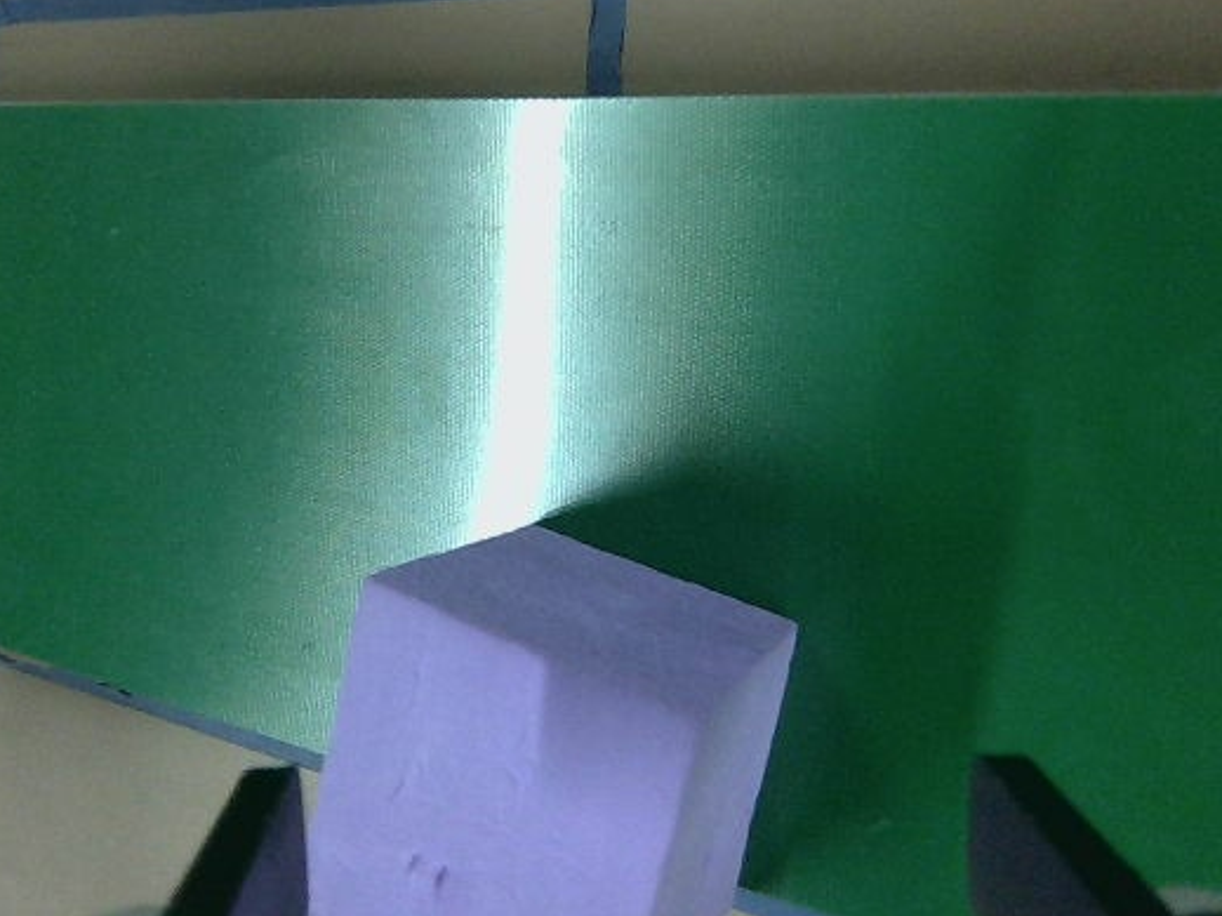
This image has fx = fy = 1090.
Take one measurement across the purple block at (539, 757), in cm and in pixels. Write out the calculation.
True size ≈ 7.5 cm
Endpoints: (335, 715), (755, 803)
Size in the image = sqrt((755 - 335)^2 + (803 - 715)^2) = 429 px
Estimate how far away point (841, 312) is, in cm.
19.0
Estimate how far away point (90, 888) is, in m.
0.413
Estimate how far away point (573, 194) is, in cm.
21.1
